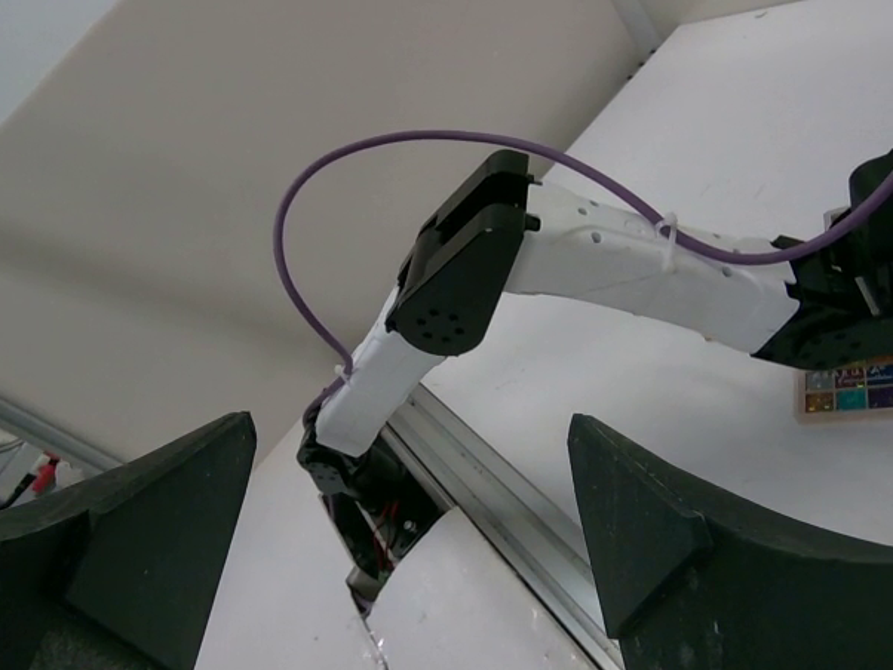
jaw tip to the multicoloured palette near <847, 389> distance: 406 mm
